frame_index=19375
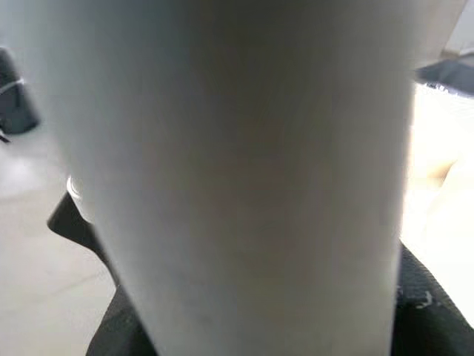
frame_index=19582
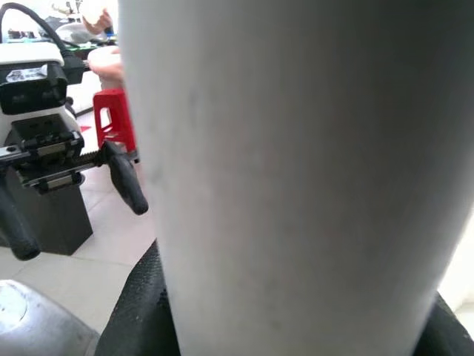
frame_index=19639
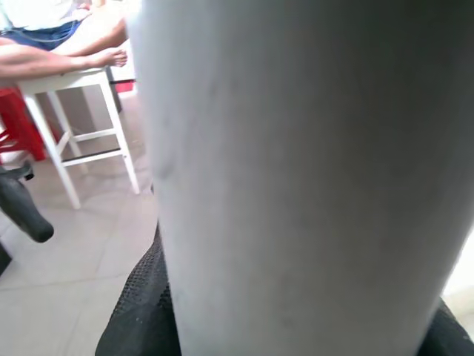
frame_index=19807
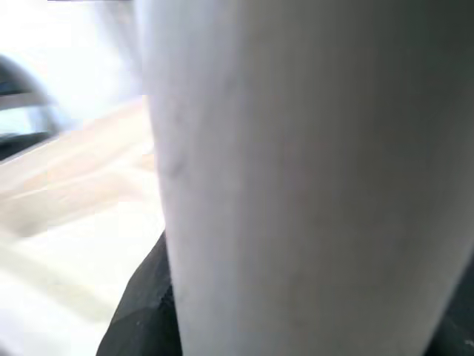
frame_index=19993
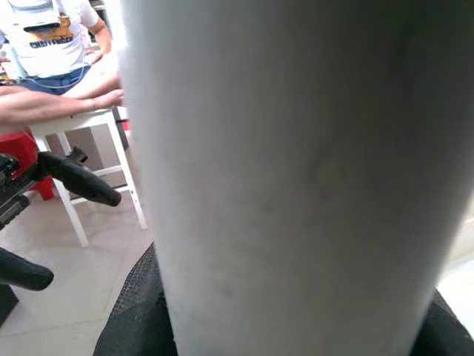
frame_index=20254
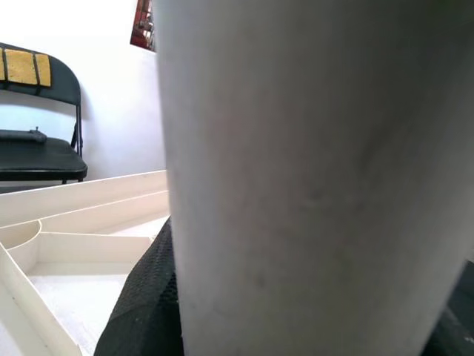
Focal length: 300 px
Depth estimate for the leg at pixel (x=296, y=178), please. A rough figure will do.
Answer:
approximately 5 centimeters
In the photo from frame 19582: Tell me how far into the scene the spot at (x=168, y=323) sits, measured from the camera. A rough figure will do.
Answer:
approximately 7 centimeters
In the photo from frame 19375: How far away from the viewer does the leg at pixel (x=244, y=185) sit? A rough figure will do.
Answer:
approximately 5 centimeters
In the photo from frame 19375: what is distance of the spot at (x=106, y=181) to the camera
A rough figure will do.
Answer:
approximately 6 centimeters
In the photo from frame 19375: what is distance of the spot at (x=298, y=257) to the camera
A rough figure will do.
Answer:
approximately 6 centimeters
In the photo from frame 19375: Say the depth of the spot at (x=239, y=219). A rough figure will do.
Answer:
approximately 5 centimeters
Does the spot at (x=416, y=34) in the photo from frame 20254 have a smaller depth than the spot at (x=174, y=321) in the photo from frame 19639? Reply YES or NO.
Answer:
YES
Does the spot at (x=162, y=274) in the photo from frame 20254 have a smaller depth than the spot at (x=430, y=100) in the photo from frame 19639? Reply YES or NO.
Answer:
NO
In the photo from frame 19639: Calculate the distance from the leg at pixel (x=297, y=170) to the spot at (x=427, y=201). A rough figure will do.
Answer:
approximately 2 centimeters
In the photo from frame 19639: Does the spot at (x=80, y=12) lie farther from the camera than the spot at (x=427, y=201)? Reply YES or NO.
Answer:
YES
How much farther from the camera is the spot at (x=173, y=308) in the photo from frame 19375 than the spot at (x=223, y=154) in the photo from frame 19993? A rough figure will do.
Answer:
2 centimeters
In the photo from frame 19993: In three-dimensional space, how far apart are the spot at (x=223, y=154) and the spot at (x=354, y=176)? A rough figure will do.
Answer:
approximately 2 centimeters
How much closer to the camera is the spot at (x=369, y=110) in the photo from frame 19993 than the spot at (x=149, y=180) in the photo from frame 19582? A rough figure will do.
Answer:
2 centimeters
